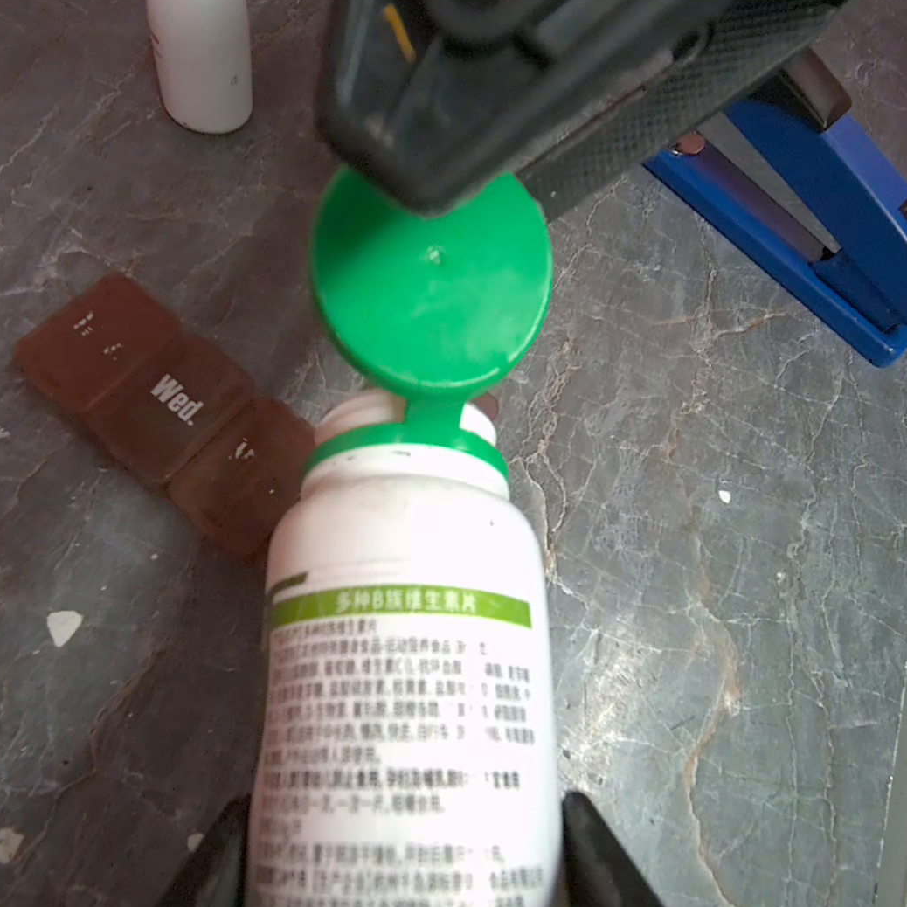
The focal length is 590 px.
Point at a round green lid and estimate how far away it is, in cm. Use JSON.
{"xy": [429, 282], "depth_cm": 9.3}
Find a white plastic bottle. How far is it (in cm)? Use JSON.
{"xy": [403, 682], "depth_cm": 7.9}
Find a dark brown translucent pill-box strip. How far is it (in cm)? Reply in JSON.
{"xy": [154, 400], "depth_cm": 16.2}
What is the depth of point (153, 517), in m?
0.174
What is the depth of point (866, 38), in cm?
35.5
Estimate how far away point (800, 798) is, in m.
0.178
